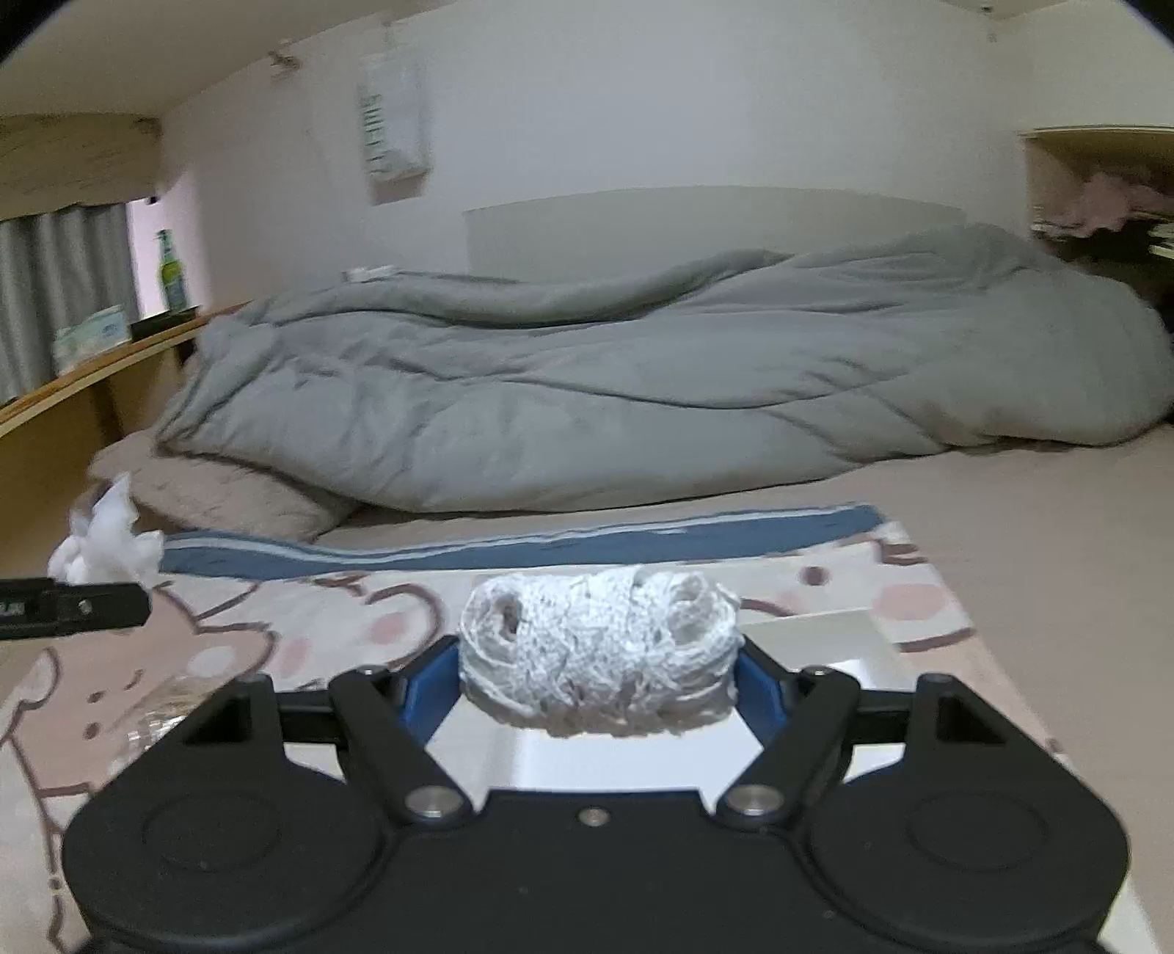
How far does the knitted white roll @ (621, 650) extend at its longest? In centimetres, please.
6.3
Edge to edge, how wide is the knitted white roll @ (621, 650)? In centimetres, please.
3.7
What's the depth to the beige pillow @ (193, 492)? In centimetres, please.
59.9
